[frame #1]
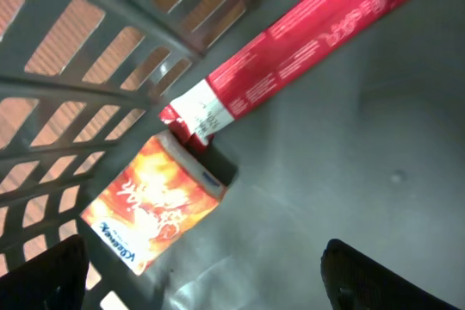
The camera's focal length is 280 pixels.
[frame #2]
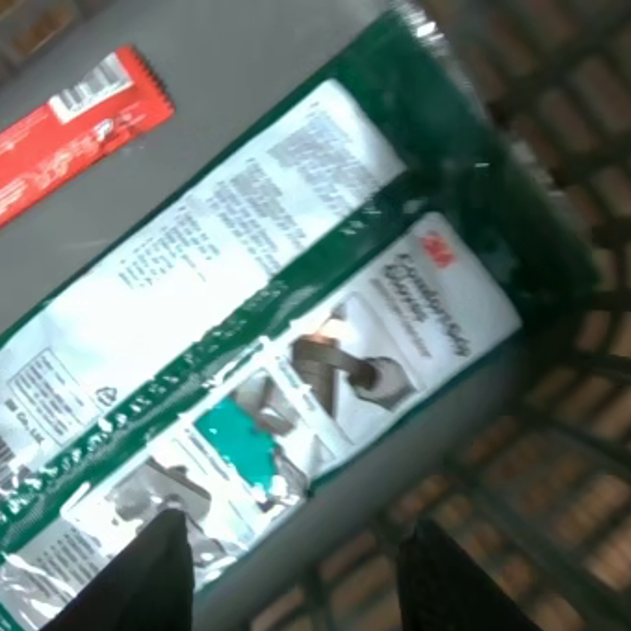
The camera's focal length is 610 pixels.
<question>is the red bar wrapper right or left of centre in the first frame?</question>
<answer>right</answer>
